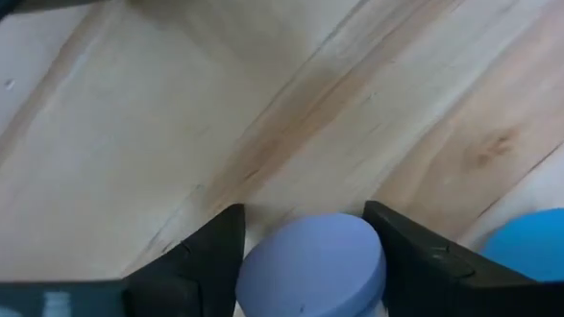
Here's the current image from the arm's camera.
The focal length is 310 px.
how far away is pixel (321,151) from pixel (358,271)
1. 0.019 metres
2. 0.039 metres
2
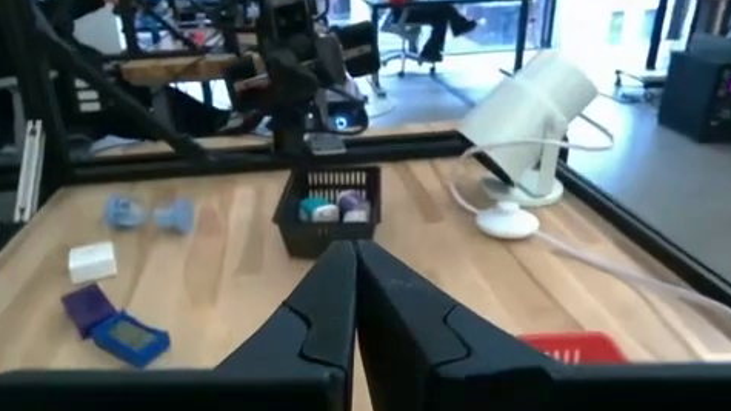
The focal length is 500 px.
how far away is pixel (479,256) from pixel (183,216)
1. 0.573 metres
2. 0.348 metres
2
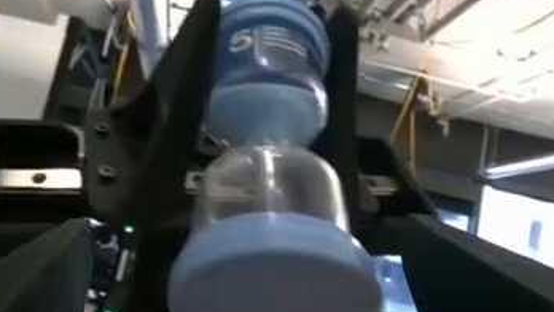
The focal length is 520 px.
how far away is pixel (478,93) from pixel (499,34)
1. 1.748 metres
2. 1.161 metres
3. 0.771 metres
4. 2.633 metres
3
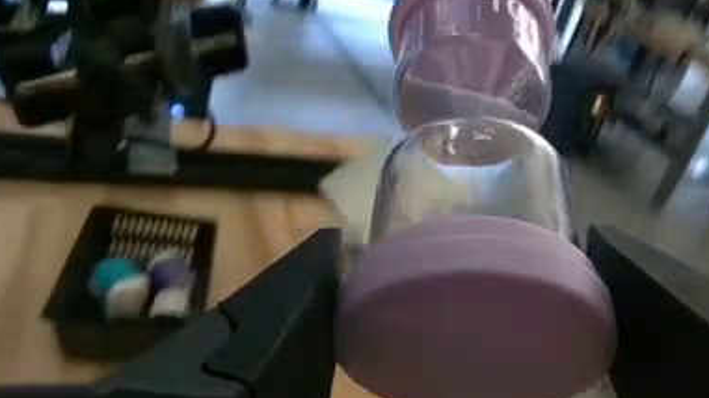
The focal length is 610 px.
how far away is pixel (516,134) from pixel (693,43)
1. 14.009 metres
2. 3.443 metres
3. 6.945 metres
2
